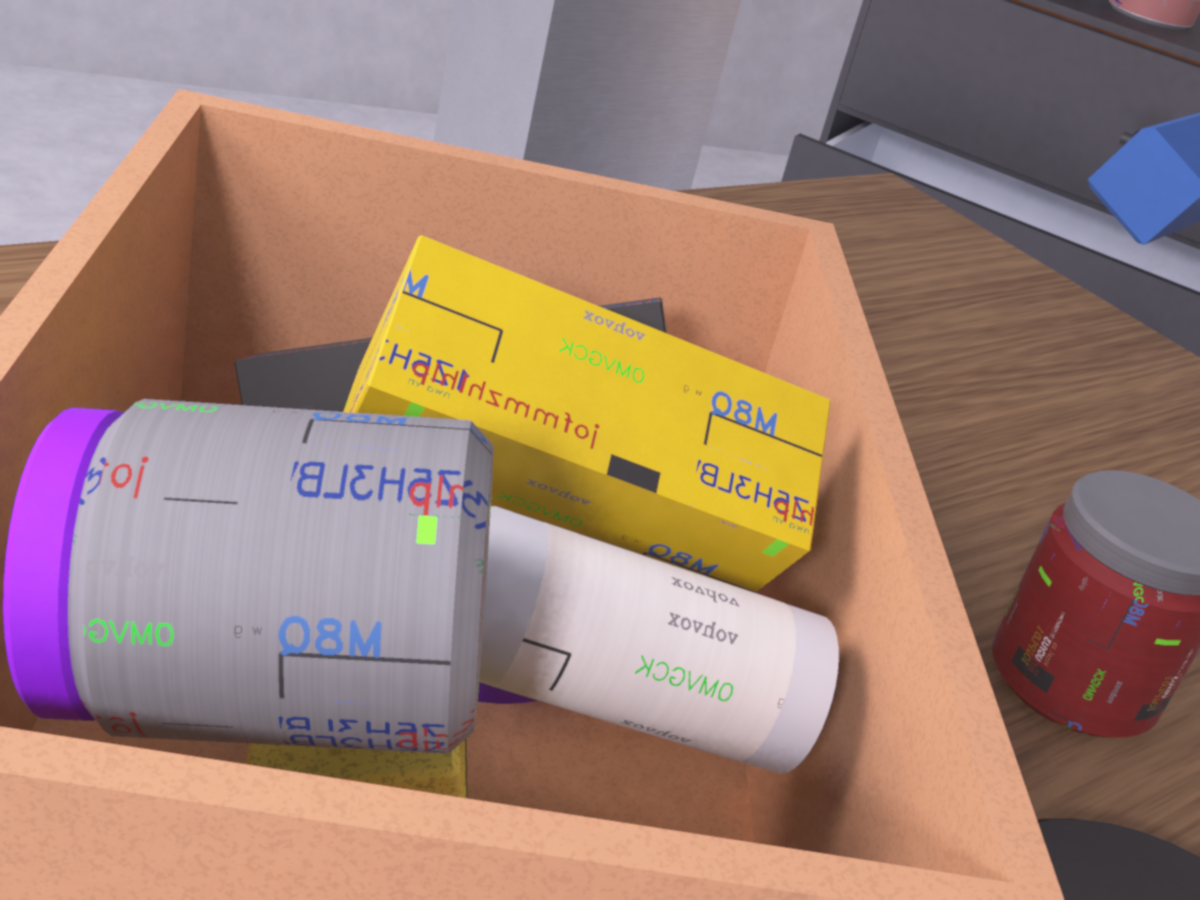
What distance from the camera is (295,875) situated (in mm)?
310

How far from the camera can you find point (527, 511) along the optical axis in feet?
1.598

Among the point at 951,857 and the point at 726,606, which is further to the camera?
the point at 726,606

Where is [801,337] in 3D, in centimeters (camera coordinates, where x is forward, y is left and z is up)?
(62.5, -8.9, 5.0)

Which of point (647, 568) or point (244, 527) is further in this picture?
point (647, 568)

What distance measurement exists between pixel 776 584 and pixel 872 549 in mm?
120

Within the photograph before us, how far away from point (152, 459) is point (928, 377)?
2.252 ft

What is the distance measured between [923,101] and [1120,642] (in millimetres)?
940

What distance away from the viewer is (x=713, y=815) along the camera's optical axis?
22.02 inches

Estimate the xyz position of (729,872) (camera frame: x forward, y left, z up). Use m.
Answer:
(0.314, -0.029, -0.093)

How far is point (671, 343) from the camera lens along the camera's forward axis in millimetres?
488

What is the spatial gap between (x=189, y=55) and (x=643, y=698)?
9.011 ft

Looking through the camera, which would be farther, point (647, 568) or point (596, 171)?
point (596, 171)

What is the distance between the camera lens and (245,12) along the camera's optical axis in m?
2.870

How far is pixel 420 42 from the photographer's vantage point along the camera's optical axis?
299.2 cm

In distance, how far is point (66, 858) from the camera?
0.307 meters

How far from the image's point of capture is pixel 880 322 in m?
0.998
